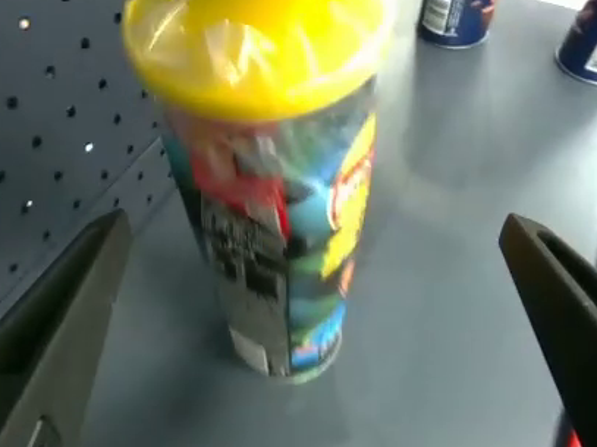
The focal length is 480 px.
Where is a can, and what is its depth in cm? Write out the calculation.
Location: (456, 12)
Endpoints: (423, 4), (491, 16)
Apparent span = sqrt((491 - 423)^2 + (16 - 4)^2) = 69 px
Actual span: about 5.9 cm
Distance = focal length * actual span / apparent span = 480 * 5.9 / 69 = 41.0 cm
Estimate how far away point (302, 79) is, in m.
0.113
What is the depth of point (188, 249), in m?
0.332
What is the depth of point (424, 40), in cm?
45.8
